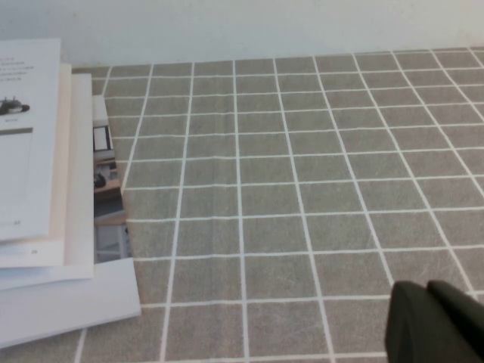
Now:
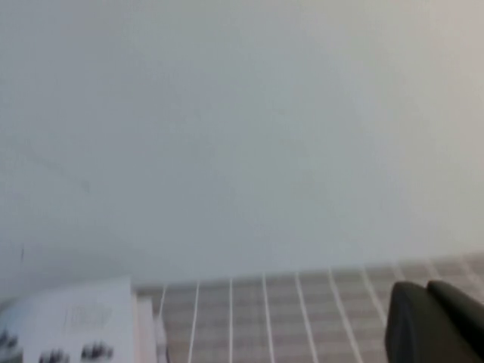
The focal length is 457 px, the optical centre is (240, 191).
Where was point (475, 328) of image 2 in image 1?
on the gripper
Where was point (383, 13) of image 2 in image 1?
out of view
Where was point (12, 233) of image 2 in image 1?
out of view
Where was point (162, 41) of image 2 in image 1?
out of view
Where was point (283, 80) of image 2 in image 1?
out of view
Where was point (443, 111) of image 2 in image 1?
out of view
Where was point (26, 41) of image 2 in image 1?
out of view
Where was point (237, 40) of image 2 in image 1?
out of view
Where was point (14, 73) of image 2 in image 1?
out of view
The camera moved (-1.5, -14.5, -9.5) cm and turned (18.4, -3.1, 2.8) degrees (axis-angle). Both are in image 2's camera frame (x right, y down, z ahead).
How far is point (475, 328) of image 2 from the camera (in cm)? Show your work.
Same point in image 1: it moves with the camera, so can't triangulate
Depth ~ 9.2 cm
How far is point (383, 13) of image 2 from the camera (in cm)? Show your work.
Same point in image 1: out of view, so can't triangulate
Depth ~ 53.0 cm
